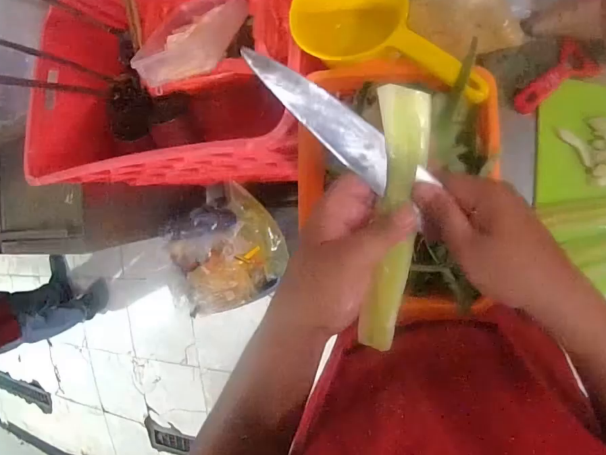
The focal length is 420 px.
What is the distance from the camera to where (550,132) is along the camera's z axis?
470 millimetres

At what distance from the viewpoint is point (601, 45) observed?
44.3 cm

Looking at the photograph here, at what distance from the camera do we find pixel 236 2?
689mm

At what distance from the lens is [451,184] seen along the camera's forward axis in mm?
288

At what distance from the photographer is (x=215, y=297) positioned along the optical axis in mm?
1138

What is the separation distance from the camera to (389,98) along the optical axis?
10.57 inches

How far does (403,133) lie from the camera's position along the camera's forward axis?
27.8cm

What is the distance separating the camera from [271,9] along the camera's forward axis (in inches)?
24.39

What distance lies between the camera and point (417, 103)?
277mm
